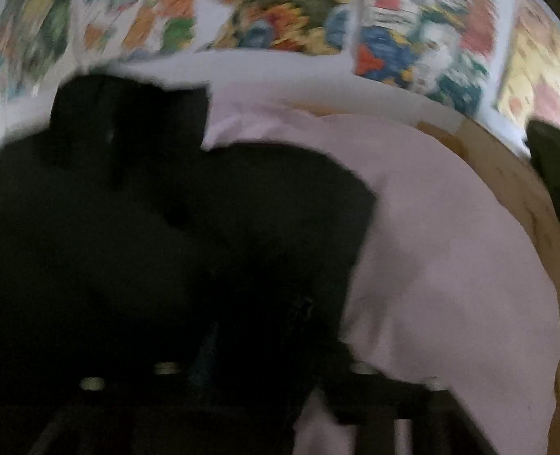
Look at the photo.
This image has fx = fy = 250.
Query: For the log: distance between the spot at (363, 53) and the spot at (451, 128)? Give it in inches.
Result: Estimated: 8 in.
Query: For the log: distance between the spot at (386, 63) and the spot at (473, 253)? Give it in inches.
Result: Estimated: 14 in.
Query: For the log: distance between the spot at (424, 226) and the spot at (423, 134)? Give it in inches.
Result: Estimated: 7 in.
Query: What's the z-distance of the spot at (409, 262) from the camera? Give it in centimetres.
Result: Estimated at 15 cm.
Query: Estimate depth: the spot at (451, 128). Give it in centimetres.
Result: The depth is 36 cm.
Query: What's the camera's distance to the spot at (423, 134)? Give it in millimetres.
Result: 274 mm from the camera.
